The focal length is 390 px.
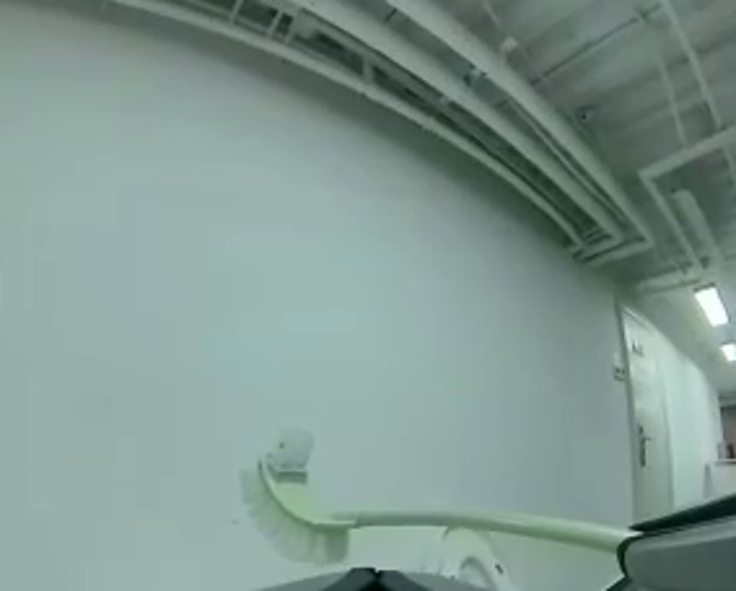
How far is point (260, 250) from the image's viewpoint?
107.0 cm

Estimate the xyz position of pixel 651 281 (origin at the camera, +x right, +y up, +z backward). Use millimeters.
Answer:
(2474, 230, -3053)

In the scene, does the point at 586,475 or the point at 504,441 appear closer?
the point at 504,441

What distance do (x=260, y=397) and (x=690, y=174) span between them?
276.5 centimetres

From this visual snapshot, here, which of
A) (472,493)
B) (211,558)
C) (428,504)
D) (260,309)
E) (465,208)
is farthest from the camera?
(465,208)

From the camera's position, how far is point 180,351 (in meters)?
0.849

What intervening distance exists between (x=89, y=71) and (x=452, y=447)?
161.1cm

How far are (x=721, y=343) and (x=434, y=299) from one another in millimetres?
5257

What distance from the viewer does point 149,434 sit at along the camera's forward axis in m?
0.741

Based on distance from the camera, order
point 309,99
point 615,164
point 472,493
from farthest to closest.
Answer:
1. point 615,164
2. point 309,99
3. point 472,493

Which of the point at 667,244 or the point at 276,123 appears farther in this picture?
the point at 667,244

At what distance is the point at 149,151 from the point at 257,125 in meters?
0.364

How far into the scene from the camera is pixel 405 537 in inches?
39.84

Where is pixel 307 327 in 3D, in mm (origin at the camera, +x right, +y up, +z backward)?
(-168, -86, -1071)

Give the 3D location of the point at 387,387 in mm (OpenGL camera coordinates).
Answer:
(60, -278, -1164)

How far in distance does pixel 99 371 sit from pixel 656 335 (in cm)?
425.7

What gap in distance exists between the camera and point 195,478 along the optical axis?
760mm

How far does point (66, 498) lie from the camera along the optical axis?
59.4 cm

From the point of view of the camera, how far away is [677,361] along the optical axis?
3.680 metres

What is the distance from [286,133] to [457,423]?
1.138 m

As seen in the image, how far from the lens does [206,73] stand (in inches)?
46.23

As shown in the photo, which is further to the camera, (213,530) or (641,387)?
(641,387)

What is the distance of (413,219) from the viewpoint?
4.944 ft
